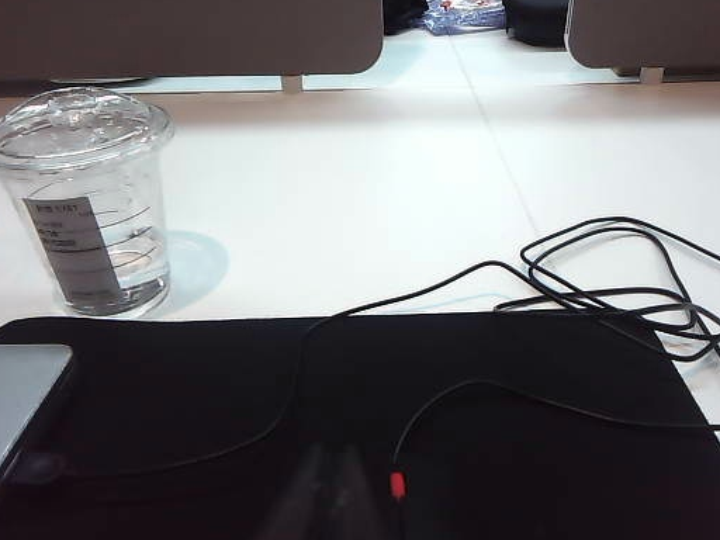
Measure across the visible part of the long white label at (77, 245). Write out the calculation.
True size ≈ 3.1 cm
Edge pixels: (48, 256), (101, 236)
Size in the image = √((101 - 48)² + (256 - 236)²) = 57 px
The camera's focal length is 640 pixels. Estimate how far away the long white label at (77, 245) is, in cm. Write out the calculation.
Depth = focal length · true size / size in the image = 640 · 3.1 / 57 = 34.8 cm
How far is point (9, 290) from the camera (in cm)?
39.3
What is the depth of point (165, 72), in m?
0.69
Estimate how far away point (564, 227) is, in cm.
45.3
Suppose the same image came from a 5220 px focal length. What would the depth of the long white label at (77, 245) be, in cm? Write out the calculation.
Depth = focal length · true size / size in the image = 5220 · 3.1 / 57 = 283.9 cm
